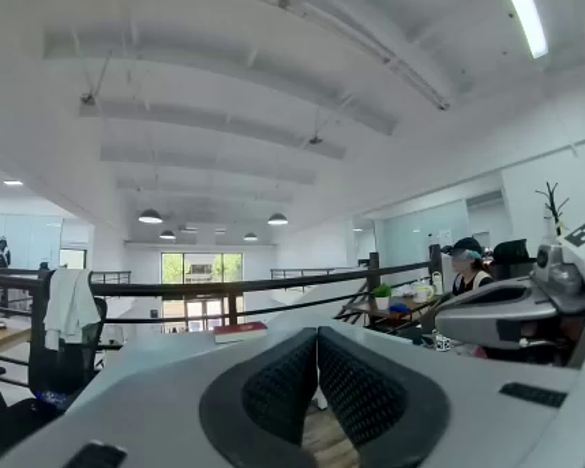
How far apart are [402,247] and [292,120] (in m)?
4.51

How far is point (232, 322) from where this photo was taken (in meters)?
1.42

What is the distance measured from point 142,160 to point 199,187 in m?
1.78

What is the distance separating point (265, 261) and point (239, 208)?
2030mm

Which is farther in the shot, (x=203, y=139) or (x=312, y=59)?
(x=203, y=139)

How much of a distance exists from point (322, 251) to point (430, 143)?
4.10 metres

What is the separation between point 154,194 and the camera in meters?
5.41

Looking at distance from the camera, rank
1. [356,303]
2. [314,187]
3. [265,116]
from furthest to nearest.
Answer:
1. [314,187]
2. [265,116]
3. [356,303]

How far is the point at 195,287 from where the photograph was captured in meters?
1.36

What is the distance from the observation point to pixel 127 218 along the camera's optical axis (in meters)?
5.48

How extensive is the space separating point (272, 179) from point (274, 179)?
8.2 centimetres

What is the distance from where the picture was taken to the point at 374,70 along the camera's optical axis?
2.40 metres

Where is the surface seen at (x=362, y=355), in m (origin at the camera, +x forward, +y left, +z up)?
(0.073, -0.027, -0.049)

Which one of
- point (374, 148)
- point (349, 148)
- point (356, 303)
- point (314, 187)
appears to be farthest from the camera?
point (314, 187)

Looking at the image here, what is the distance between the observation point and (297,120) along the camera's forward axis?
379.2 centimetres

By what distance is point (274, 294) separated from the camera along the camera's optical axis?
6.13 meters

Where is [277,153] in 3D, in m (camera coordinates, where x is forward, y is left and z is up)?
(4.817, 0.388, 1.954)

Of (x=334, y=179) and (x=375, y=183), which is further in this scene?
(x=334, y=179)

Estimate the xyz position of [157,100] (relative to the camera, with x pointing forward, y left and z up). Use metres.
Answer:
(2.882, 2.379, 2.263)

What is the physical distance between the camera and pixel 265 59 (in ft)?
7.64

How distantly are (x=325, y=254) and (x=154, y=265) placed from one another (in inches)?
215.40

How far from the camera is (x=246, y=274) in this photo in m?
6.72

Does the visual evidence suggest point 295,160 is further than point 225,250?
No
